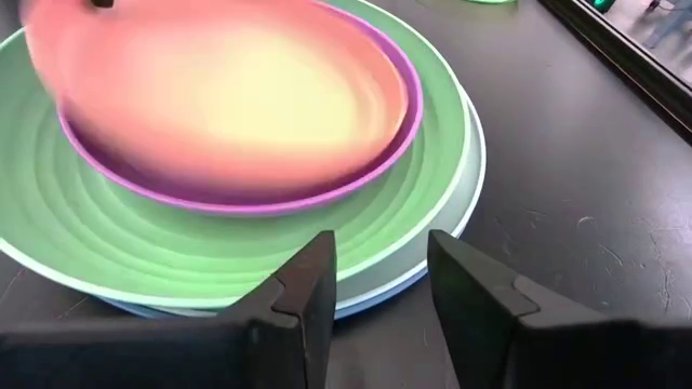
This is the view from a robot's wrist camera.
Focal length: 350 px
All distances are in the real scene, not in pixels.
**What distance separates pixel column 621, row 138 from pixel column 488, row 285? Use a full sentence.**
The estimated distance from pixel column 488, row 285 to pixel column 621, row 138 is 31.0 cm.

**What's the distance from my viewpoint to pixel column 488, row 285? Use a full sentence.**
The range from the camera to pixel column 488, row 285 is 7.0 cm.

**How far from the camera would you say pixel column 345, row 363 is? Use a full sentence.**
Measured from the camera, pixel column 345, row 363 is 15.5 cm away.

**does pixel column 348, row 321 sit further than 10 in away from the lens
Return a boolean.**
False

